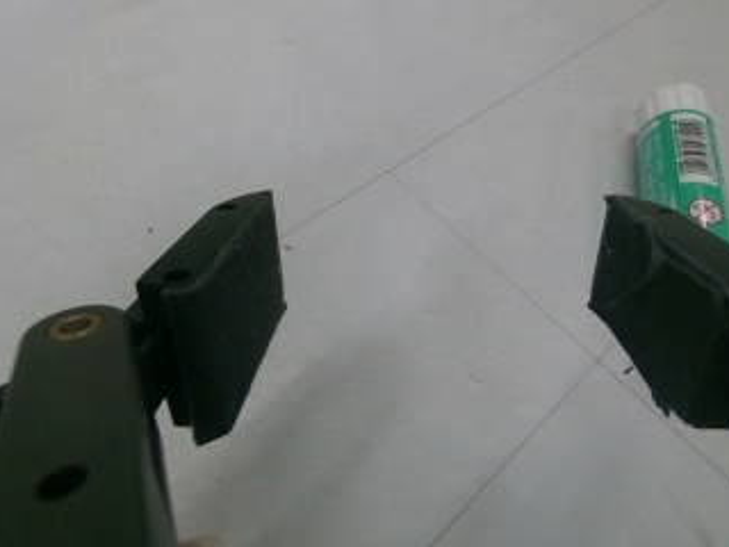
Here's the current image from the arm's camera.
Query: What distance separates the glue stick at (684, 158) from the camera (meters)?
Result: ~0.15m.
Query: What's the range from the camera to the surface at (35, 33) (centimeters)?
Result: ~20cm.
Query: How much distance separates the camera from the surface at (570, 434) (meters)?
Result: ~0.13m.
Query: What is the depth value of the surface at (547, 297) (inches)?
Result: ~6in.
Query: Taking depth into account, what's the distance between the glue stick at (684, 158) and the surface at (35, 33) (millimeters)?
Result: ~244mm.
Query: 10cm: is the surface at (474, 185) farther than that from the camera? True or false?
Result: True.
